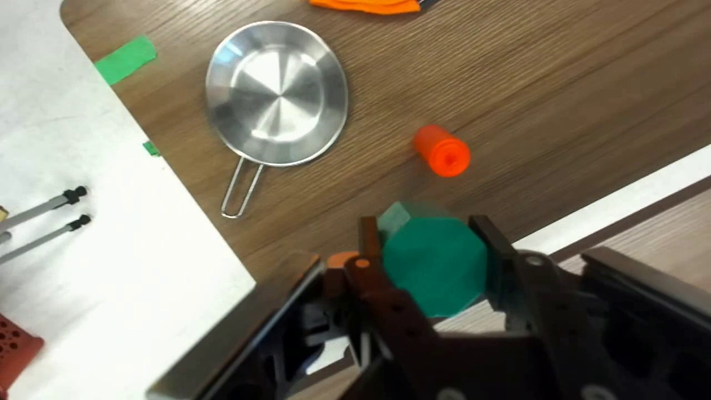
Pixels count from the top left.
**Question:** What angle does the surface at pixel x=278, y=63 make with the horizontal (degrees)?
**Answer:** Approx. 5°.

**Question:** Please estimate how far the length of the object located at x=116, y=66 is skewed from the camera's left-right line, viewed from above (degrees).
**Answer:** Approx. 30°.

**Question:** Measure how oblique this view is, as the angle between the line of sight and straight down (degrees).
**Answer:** Approx. 17°.

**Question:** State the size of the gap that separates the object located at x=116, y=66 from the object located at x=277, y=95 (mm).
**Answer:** Approx. 55 mm.

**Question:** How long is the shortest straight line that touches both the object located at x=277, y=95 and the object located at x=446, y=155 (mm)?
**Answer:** Approx. 71 mm.

